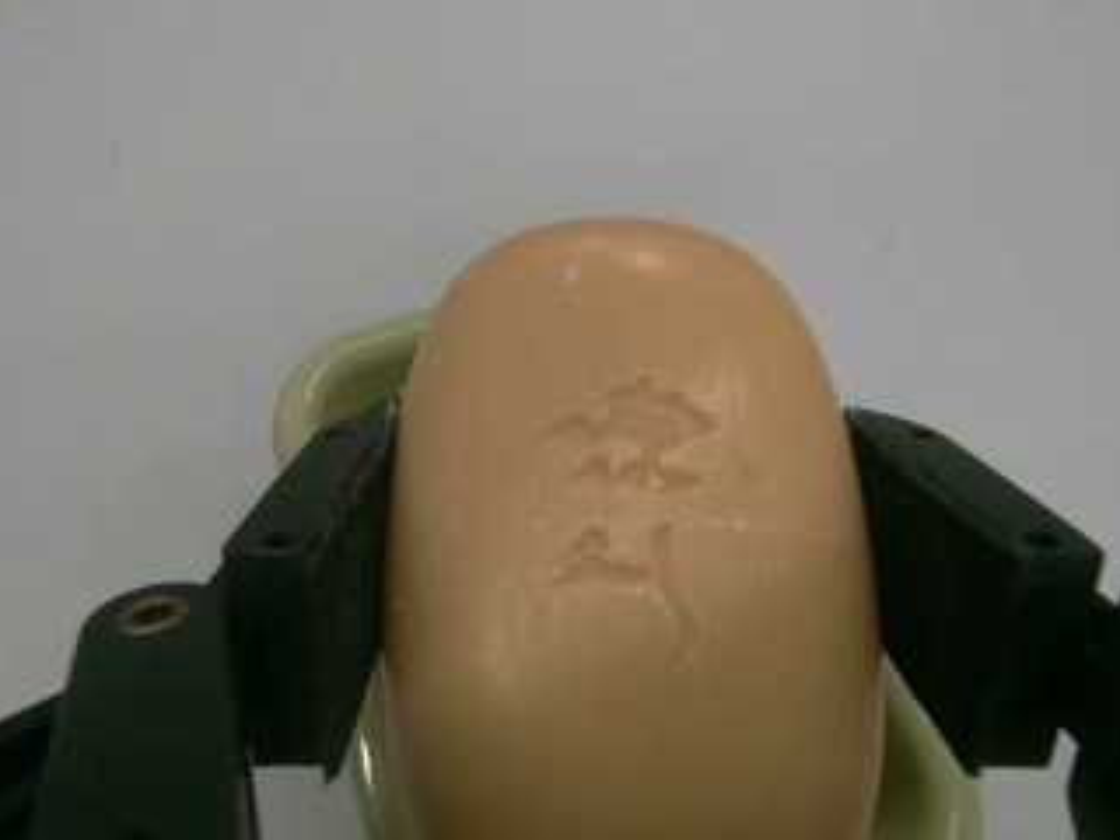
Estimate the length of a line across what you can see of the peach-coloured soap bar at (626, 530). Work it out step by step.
Physical size: about 5.1 cm
Opposite edges: (393, 530), (862, 530)
Size in the image = 862 - 393 = 469 px
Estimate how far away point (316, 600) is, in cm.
6.8
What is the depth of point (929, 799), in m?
0.107
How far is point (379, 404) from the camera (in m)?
0.148
